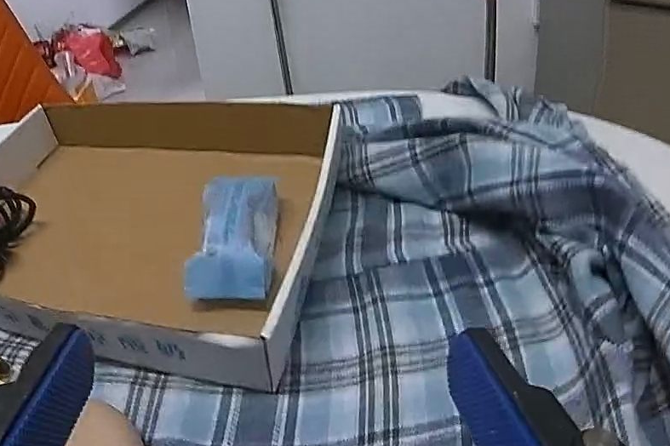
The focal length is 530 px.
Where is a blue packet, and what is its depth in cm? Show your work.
Location: (234, 236)
Edges: (201, 237), (275, 243)
Size in the image = sqrt((275 - 201)^2 + (243 - 237)^2) = 74 px
Actual size ≈ 3.8 cm
Depth = focal length * actual size / size in the image = 530 * 3.8 / 74 = 27.2 cm
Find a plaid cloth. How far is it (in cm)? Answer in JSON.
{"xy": [481, 304], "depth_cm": 23.7}
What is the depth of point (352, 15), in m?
1.313
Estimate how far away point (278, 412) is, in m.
0.206
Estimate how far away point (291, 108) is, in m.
0.336
